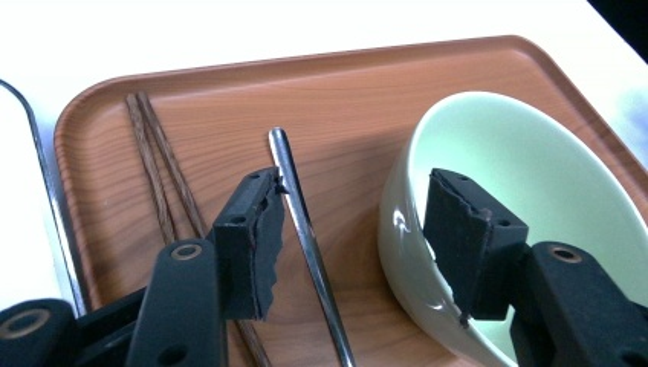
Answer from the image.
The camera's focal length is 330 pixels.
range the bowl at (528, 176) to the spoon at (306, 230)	5 inches
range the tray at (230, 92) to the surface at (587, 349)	7 inches
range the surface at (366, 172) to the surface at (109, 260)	5 inches
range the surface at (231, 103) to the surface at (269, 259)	5 inches
